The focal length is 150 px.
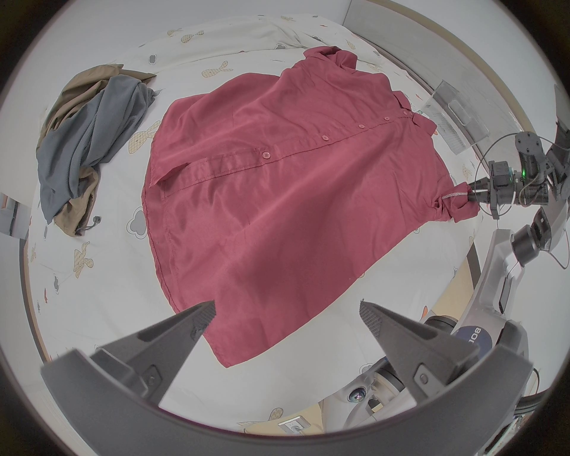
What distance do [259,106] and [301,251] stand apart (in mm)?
243

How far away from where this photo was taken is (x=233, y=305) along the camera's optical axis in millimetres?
153

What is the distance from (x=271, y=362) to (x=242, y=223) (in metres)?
0.18

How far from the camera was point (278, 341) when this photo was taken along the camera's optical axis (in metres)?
0.15

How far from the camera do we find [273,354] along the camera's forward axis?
15.5 centimetres

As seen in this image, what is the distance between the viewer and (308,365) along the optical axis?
0.16 m

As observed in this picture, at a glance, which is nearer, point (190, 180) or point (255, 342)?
point (255, 342)

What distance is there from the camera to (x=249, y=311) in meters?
0.15

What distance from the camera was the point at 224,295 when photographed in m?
0.15

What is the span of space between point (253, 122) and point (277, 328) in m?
0.29

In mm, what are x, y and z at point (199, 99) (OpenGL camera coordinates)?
(-159, 238, -207)

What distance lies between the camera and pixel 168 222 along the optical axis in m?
0.17

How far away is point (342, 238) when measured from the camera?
19.2 centimetres

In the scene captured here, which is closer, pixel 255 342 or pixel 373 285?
pixel 255 342

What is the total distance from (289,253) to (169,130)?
0.27 metres

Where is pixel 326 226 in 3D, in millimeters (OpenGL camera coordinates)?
(52, 3, -192)

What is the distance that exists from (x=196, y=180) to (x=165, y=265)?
4.59 inches

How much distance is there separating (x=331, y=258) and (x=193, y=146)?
24.6cm

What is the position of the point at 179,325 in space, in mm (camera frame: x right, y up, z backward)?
(-51, -47, -57)

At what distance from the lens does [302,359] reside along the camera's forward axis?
15.8 cm

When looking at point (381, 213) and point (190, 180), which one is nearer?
point (190, 180)
